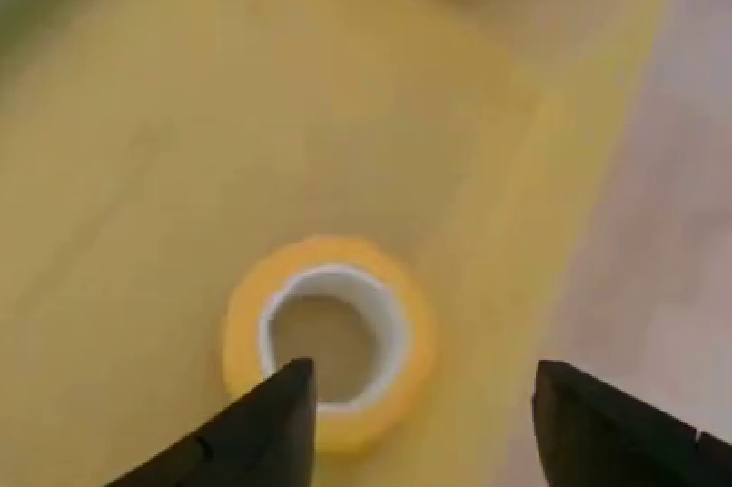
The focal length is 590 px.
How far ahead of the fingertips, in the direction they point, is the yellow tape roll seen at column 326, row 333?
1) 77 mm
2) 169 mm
1
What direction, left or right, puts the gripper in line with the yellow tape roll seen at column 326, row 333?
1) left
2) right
1
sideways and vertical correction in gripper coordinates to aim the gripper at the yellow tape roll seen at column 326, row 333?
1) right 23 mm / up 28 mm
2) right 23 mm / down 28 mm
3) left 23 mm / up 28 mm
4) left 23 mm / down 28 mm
4
